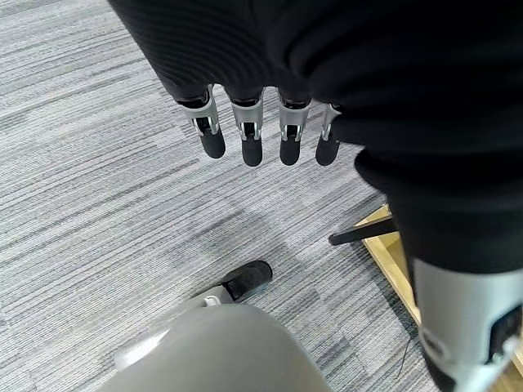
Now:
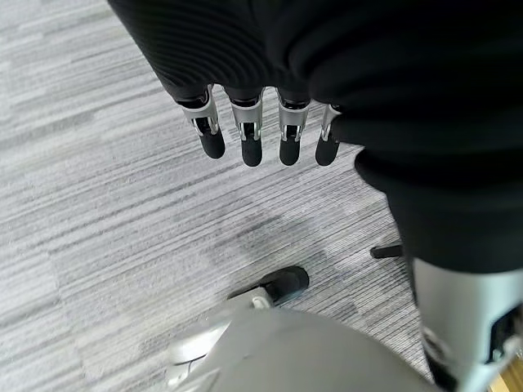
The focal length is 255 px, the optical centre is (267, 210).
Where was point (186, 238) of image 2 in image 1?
[141, 243]
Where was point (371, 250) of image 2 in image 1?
[329, 238]
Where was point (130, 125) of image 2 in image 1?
[69, 125]
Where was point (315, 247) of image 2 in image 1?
[276, 239]
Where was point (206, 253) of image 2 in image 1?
[164, 256]
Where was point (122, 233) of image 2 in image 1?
[69, 244]
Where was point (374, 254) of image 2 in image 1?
[332, 241]
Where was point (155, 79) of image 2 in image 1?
[94, 74]
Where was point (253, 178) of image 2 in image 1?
[210, 175]
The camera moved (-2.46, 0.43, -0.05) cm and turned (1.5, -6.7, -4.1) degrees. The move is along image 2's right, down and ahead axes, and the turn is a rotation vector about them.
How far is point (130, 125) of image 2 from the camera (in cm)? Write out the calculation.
Match in image 1: (69, 125)
Lens distortion: small
Corrected for the turn = (69, 125) rotated by (-1.5, 6.7, 4.1) degrees = (120, 127)
Disparity in x = 120 - 130 = -10 px
Pixels from centre = 120 - 267 = -147 px
Depth = (focal length × move right - pixels from centre × move ahead) / disparity = (255 × (-2.46) - (-147) × (-0.05)) / (-10) = (-627.3 - 7.35) / (-10) = -634.65 / (-10) = 63.5 cm
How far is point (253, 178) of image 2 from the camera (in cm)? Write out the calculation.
Match in image 1: (210, 175)
Lens distortion: small
Corrected for the turn = (210, 175) rotated by (-1.5, 6.7, 4.1) degrees = (243, 180)
Disparity in x = 243 - 253 = -10 px
Pixels from centre = 243 - 267 = -24 px
Depth = (focal length × move right - pixels from centre × move ahead) / disparity = (255 × (-2.46) - (-24) × (-0.05)) / (-10) = (-627.3 - 1.2) / (-10) = -628.5 / (-10) = 62.9 cm
